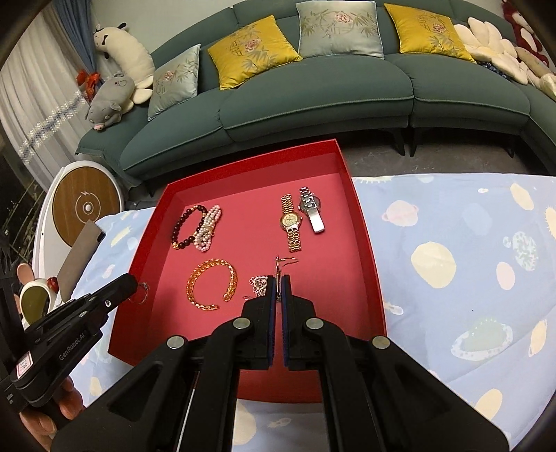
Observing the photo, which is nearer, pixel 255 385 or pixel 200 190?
pixel 255 385

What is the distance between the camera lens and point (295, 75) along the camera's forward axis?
25.82 inches

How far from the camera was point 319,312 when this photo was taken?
0.164 meters

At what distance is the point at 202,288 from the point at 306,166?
186 millimetres

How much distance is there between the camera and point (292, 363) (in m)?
0.066

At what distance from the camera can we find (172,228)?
10.83 inches

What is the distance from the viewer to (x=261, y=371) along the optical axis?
14.3cm

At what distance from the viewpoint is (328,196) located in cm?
23.7

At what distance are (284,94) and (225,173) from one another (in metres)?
0.527

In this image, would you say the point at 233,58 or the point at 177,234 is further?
the point at 233,58

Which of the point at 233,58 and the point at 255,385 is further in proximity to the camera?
the point at 233,58

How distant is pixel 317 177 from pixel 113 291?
0.252m

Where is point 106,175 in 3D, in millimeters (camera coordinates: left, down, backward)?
(965, -283, -887)

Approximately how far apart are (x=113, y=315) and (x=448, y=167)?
111.2 centimetres

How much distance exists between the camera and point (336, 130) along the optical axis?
2.286 feet

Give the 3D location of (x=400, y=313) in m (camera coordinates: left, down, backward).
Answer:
(-0.097, 0.070, -0.140)

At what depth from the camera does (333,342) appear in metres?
0.067
